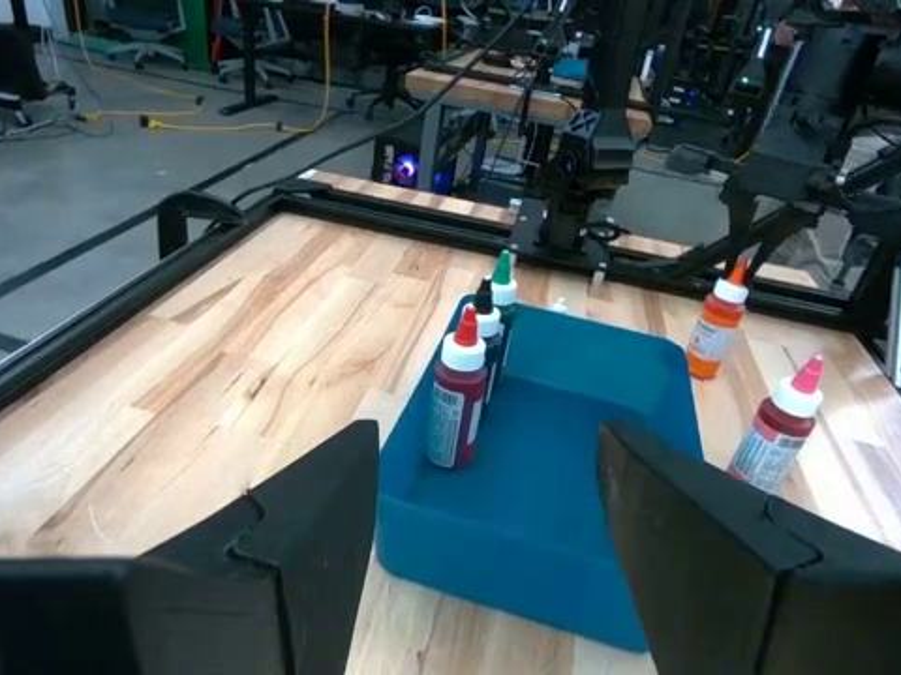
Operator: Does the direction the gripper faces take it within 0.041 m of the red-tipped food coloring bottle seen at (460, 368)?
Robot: Nope
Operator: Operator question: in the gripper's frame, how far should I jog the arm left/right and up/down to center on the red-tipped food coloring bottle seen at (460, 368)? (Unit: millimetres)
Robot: Right by 4 mm, down by 92 mm
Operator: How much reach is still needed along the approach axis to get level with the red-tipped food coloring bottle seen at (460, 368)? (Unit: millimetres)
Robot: Approximately 262 mm
